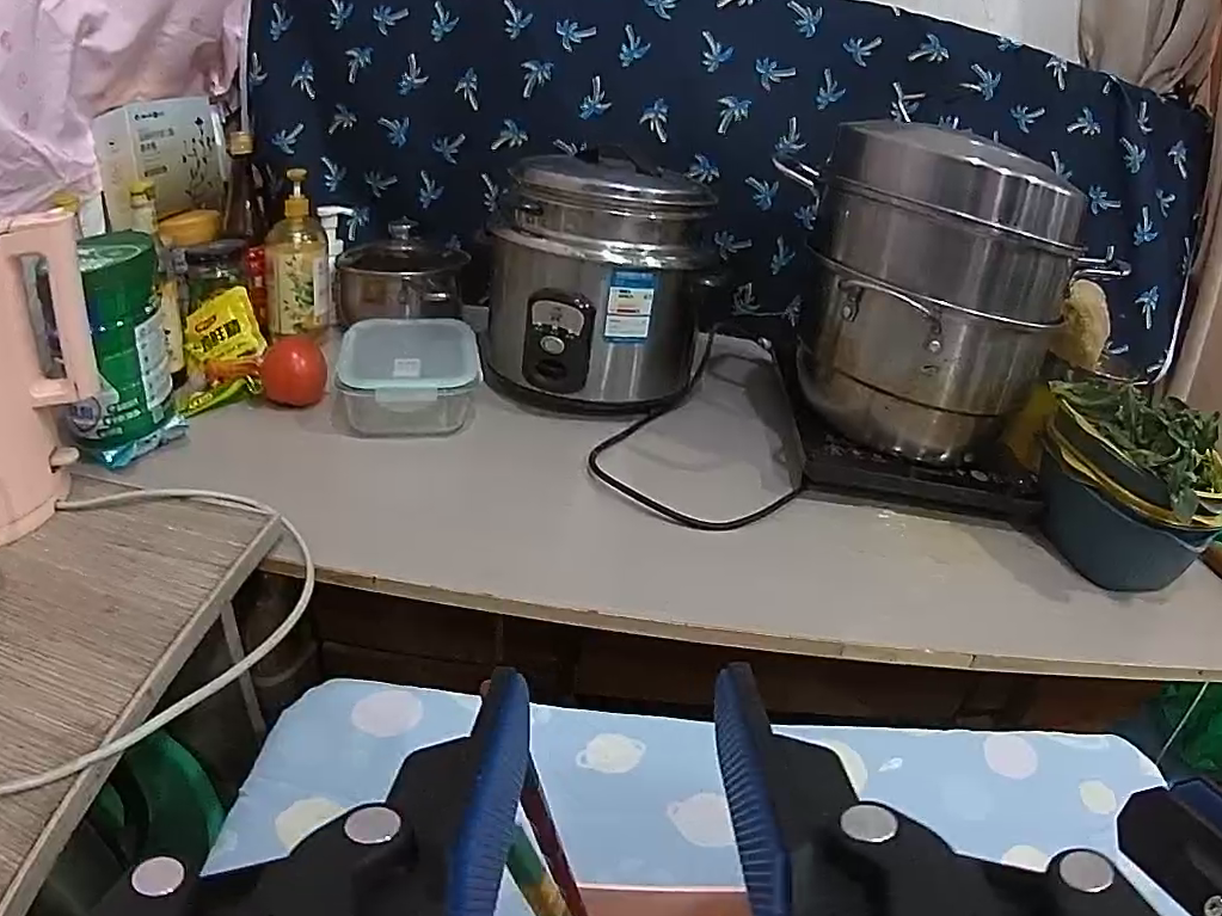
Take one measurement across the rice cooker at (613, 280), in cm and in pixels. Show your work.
Actual size ≈ 25.6 cm
Endpoints: (492, 275), (726, 285)
Size in pixels = sqrt((726 - 492)^2 + (285 - 275)^2) = 234 px
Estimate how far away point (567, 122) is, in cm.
89.7
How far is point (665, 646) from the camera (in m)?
0.601
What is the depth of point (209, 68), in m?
0.823
